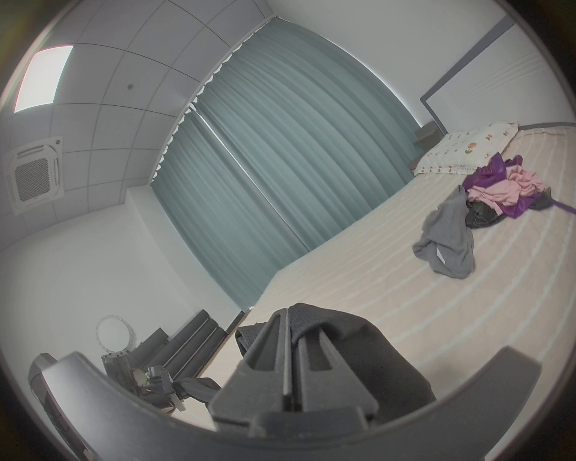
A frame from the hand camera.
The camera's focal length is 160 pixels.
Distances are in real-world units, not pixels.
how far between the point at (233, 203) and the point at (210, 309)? 1.63 metres
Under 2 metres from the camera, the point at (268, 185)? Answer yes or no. yes
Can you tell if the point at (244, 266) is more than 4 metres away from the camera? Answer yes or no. no
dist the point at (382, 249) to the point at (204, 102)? 2.50 metres
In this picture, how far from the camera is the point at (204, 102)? 1.53 metres
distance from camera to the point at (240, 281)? 2.18 metres
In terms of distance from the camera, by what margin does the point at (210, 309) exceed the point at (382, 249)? 1.47 metres
